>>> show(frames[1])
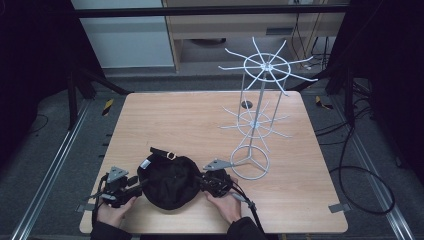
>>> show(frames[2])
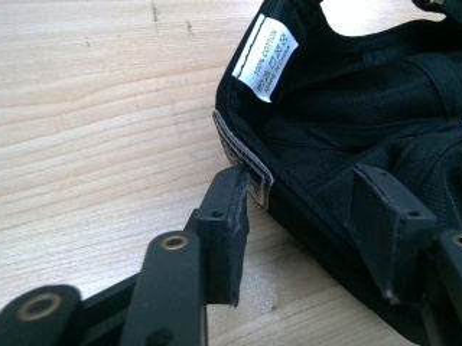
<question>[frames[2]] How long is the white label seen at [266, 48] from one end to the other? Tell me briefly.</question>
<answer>Somewhere around 2.6 cm.</answer>
